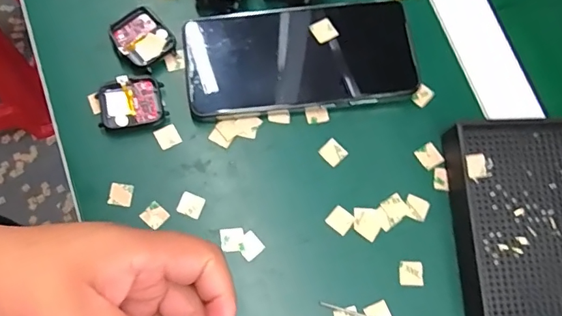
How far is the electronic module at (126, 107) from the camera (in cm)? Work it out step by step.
Opposite edges: (98, 113), (166, 113)
True span ≈ 4.9 cm
Apparent span = 166 - 98 = 68 px
Focal length ≈ 470 px
Depth = focal length × true span / apparent span = 470 × 4.9 / 68 = 33.9 cm
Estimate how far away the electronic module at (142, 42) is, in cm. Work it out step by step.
Opposite edges: (121, 18), (159, 61)
True span ≈ 4.2 cm
Apparent span = √((159 - 121)² + (61 - 18)²) = 57 px
Depth = focal length × true span / apparent span = 470 × 4.2 / 57 = 34.6 cm
